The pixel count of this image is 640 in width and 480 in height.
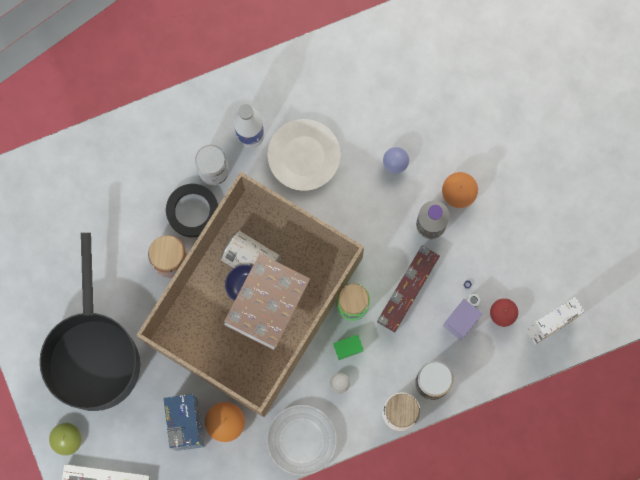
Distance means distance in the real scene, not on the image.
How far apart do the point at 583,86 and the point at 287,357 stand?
0.873 metres

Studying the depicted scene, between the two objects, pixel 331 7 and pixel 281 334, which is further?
pixel 331 7

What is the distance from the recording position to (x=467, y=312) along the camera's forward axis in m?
3.797

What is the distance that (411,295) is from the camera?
12.597ft

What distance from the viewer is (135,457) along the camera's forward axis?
12.559 feet

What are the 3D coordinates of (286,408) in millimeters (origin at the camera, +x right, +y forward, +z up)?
(-70, 3809, -354)

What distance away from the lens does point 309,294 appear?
12.718ft

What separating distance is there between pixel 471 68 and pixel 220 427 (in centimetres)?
95.2

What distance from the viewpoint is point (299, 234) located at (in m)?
3.896

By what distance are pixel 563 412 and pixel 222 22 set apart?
1.359 meters

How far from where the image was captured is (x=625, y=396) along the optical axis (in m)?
4.661

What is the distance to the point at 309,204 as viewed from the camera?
3.909 m

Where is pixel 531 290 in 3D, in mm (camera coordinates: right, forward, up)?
(452, 3879, -108)

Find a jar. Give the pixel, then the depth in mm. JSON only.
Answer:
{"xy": [401, 411], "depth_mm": 3730}

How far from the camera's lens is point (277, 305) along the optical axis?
375.2 cm

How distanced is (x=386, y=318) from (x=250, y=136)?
1.571ft

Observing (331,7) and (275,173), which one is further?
(331,7)
